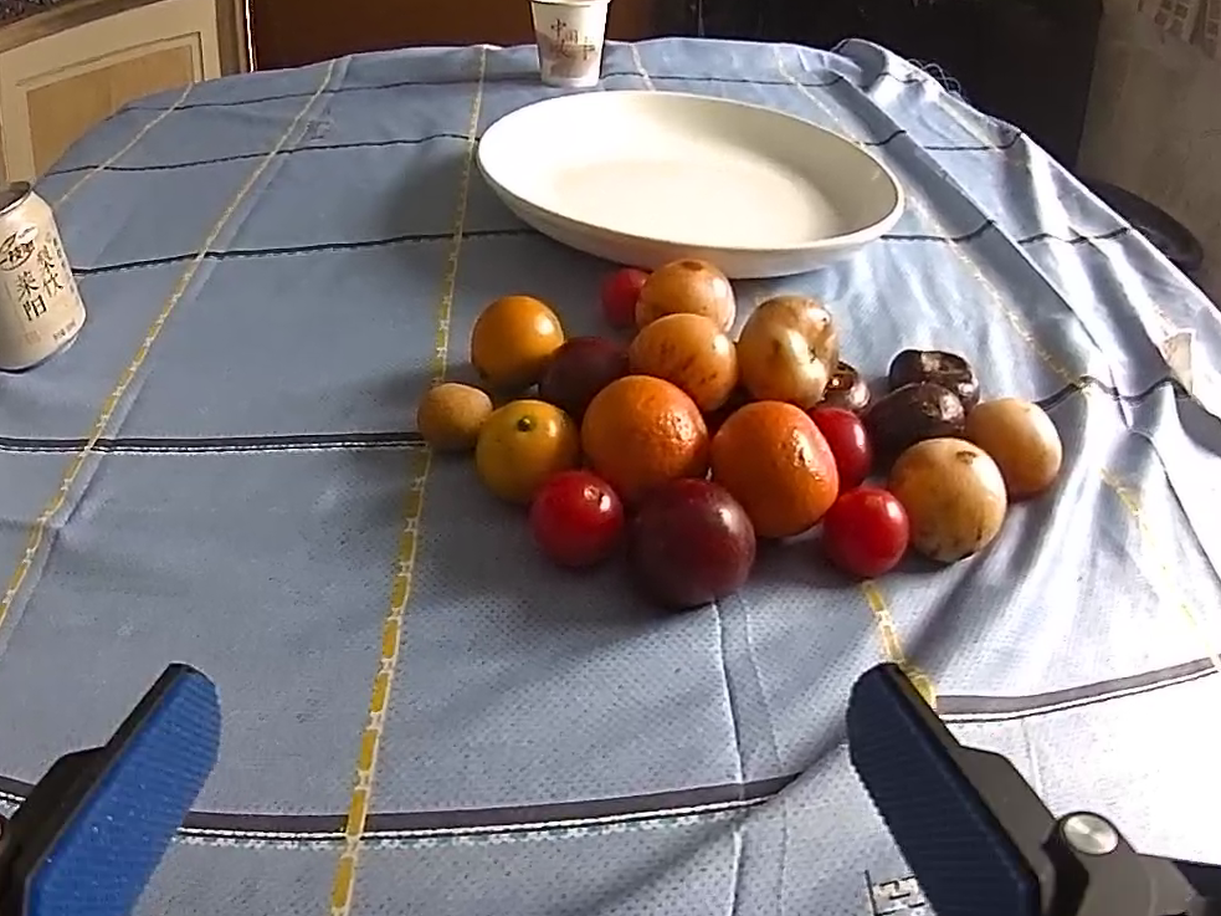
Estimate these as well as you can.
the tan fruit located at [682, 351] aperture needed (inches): 1.5
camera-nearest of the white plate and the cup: white plate
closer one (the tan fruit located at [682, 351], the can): tan fruit
